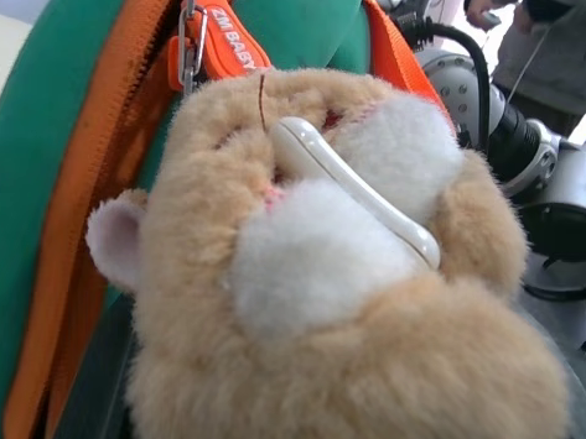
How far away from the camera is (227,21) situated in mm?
102

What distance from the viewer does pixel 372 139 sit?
0.070 meters

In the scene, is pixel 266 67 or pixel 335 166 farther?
pixel 266 67

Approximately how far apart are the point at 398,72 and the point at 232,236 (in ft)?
0.425

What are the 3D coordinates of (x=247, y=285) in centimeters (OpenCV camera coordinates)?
(-0.5, 0.8, 5.9)

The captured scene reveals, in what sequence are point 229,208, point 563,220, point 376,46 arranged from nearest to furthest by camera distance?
point 229,208
point 376,46
point 563,220

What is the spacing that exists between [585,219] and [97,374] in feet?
1.165

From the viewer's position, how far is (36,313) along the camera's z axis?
102mm

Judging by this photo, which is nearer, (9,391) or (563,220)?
(9,391)

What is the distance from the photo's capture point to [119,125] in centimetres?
10.0

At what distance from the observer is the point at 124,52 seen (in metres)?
0.100

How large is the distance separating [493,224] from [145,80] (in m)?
0.076

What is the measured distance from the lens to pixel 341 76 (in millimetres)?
80

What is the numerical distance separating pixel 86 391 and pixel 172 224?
25 millimetres

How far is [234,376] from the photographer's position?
5.8 cm

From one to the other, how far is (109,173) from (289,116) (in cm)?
4.8

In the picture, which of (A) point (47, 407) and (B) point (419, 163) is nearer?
(B) point (419, 163)

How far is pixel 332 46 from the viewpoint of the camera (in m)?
0.133

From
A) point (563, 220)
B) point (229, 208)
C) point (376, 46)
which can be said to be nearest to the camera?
point (229, 208)

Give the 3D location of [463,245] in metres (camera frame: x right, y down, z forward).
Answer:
(0.023, 0.003, 0.066)

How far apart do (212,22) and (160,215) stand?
5.7cm

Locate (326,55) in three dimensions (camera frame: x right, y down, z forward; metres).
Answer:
(0.009, -0.045, 0.130)

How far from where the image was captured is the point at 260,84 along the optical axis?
0.249ft
